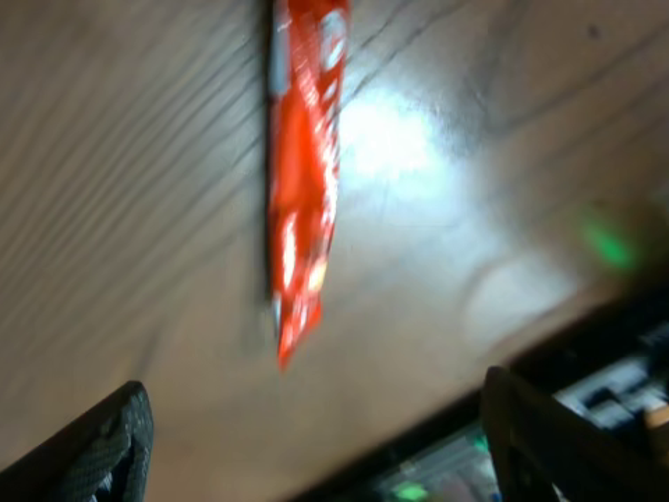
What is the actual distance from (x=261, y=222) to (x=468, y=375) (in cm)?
19.1

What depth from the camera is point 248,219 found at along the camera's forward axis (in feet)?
0.586

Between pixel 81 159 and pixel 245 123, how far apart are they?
0.187 feet

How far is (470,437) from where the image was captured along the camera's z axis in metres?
0.325

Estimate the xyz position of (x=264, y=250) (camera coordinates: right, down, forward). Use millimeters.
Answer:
(-30, 0, 191)

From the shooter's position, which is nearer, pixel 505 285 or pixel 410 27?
pixel 410 27

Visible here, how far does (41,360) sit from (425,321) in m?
0.194

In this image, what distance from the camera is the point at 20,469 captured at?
0.059 metres

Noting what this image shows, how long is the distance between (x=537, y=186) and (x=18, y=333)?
237 mm

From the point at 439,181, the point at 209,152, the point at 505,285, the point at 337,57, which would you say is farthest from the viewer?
the point at 505,285

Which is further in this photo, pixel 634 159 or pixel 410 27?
pixel 634 159

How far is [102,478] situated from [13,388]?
18.5cm

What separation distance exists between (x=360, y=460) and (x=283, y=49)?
31.5cm

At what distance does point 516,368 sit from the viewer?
1.014ft

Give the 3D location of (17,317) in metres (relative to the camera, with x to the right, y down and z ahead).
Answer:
(-0.136, 0.028, 0.184)

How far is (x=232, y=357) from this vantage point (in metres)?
0.235

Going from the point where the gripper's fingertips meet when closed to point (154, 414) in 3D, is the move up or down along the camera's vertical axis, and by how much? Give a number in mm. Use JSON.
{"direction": "down", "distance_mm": 60}

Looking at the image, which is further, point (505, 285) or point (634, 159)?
point (505, 285)

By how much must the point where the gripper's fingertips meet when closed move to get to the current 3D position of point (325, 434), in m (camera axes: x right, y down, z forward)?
(0.000, 0.092, 0.217)

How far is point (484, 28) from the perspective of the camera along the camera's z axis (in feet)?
0.491

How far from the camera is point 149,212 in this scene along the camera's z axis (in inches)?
6.55

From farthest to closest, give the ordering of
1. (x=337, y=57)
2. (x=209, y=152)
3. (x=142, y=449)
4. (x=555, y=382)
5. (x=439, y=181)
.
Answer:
(x=555, y=382)
(x=439, y=181)
(x=209, y=152)
(x=337, y=57)
(x=142, y=449)

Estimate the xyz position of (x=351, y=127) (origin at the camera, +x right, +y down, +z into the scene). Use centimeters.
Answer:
(0.6, -4.4, 16.3)

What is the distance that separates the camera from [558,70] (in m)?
0.166

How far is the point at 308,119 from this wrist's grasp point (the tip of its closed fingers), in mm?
88

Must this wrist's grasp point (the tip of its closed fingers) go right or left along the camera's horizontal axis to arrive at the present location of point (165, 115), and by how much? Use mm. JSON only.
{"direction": "left", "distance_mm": 49}

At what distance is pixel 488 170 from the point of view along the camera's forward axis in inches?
7.48
